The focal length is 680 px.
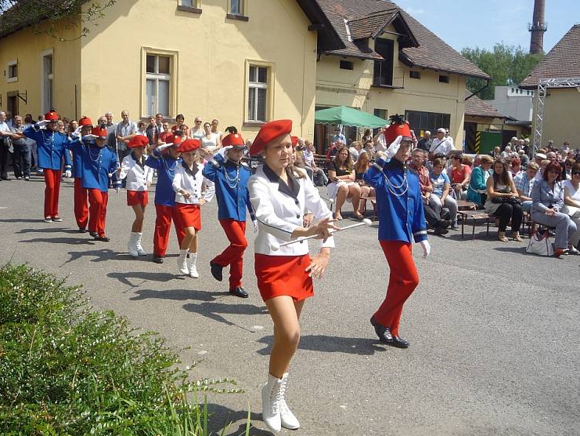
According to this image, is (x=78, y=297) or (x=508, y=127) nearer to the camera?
(x=78, y=297)

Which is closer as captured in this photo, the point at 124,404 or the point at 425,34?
the point at 124,404

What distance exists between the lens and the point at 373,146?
71.3 feet

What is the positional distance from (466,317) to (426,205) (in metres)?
6.89

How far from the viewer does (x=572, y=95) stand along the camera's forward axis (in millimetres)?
37371

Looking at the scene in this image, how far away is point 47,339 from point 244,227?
4353 mm

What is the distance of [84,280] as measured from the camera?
9032 mm

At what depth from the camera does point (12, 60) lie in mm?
28278

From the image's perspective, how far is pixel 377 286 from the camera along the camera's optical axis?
9.37 m

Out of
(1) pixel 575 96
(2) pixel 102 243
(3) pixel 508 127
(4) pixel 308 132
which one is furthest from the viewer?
(3) pixel 508 127

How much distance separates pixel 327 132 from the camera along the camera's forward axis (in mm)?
31647

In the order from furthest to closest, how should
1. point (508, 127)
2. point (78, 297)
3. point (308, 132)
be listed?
point (508, 127), point (308, 132), point (78, 297)

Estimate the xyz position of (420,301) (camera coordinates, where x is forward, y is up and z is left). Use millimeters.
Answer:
(8637, -1055, -1654)

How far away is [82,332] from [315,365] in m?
2.13

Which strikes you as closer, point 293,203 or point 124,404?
point 124,404

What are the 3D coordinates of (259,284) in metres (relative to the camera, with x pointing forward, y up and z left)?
(4.86, -0.47, 0.22)

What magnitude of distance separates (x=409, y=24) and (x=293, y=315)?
3527cm

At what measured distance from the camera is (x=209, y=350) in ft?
21.1

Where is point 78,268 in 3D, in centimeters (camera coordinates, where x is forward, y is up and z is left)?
(971, -72, 302)

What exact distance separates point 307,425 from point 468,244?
9.37 meters

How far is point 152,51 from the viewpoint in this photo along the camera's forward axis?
23.1 metres

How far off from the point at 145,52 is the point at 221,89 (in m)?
3.19

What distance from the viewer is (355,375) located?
19.3ft
